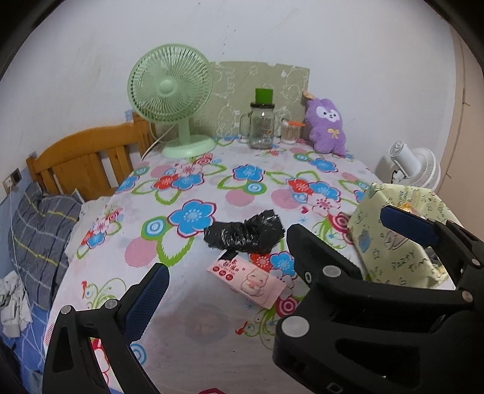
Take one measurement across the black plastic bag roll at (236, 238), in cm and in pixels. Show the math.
Real size ≈ 10.4 cm
Edge pixels: (208, 245), (283, 228)
Apparent size = sqrt((283 - 208)^2 + (245 - 228)^2) = 77 px
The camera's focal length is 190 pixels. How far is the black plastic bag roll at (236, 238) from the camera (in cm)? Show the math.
Distance = focal length * real size / apparent size = 190 * 10.4 / 77 = 25.7 cm
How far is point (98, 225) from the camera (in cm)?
28.0
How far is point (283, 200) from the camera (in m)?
0.346
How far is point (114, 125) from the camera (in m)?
0.549
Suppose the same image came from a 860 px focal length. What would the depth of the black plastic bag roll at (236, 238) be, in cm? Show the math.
Distance = focal length * real size / apparent size = 860 * 10.4 / 77 = 116.2 cm
